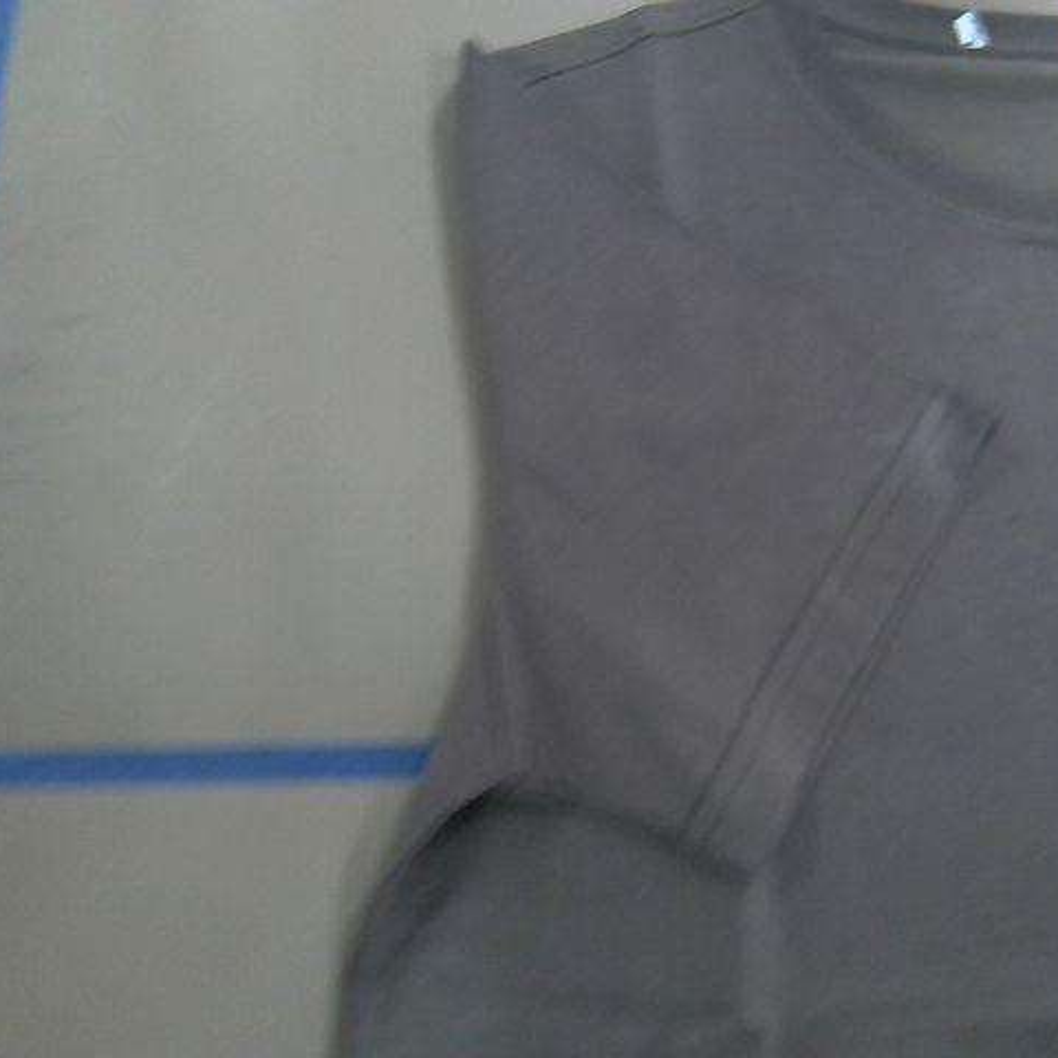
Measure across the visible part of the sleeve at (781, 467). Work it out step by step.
Physical span ≈ 13.6 cm
Opposite edges: (487, 448), (969, 480)
Apparent span = √((969 − 487)² + (480 − 448)²) = 483 px
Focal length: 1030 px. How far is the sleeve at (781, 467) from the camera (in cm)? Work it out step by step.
Distance = focal length × physical span / apparent span = 1030 × 13.6 / 483 = 29.0 cm
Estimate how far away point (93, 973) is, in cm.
23.7
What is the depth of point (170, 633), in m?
0.26
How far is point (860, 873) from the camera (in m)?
0.27
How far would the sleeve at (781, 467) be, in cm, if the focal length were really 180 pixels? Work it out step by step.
Distance = focal length × physical span / apparent span = 180 × 13.6 / 483 = 5.1 cm
